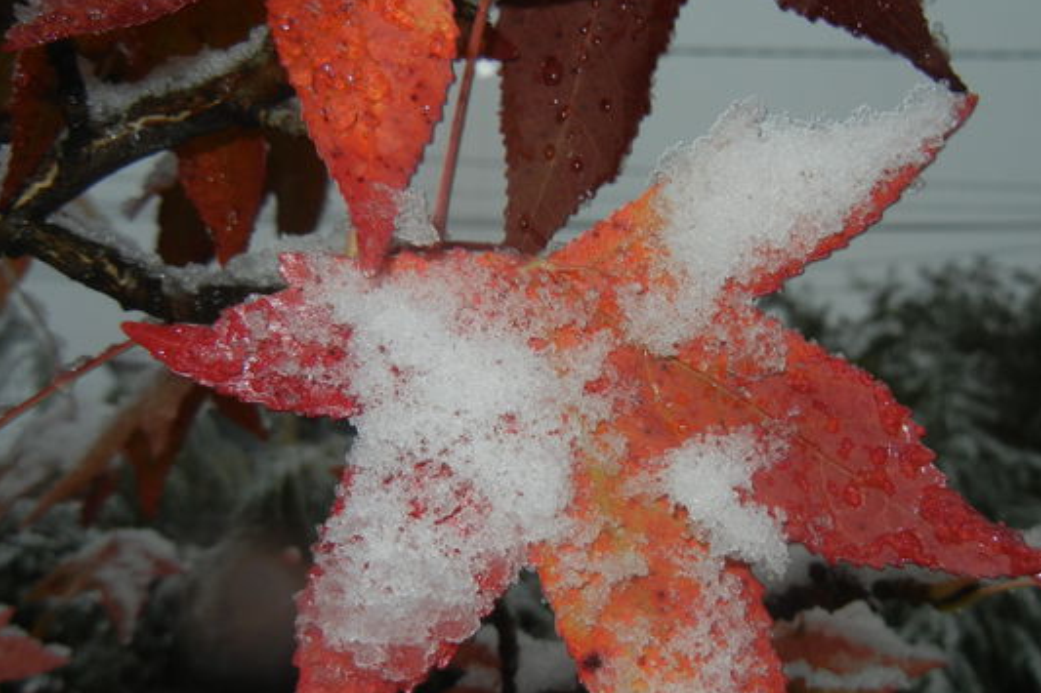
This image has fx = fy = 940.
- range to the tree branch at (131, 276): 15.0 centimeters
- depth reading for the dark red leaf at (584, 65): 13.7 centimeters
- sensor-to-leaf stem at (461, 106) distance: 13.3 centimeters
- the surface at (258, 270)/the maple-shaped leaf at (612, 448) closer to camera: the maple-shaped leaf at (612, 448)
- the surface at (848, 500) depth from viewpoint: 11.0 centimeters
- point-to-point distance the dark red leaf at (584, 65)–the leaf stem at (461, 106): 1.9 centimeters
